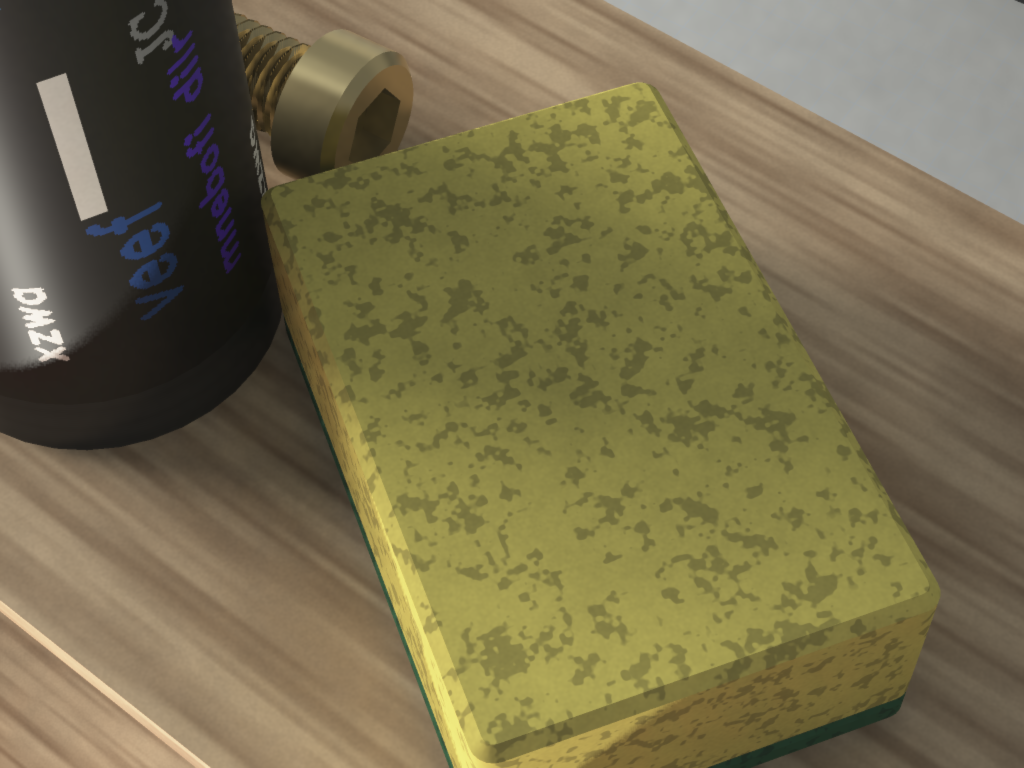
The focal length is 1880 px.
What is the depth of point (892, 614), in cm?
27.7
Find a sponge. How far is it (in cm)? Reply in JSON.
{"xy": [592, 450], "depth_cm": 29.3}
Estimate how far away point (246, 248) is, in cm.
32.9
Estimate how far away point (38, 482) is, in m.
0.34
